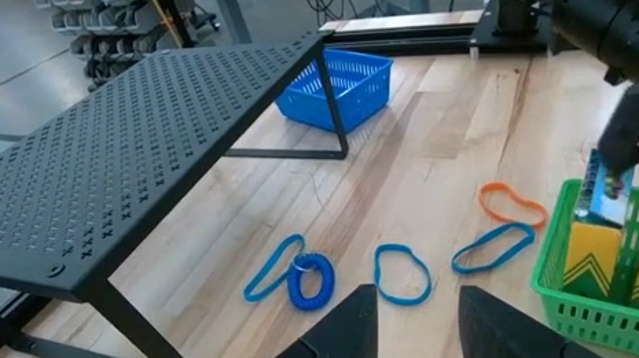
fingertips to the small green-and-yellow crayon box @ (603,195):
7.3 inches
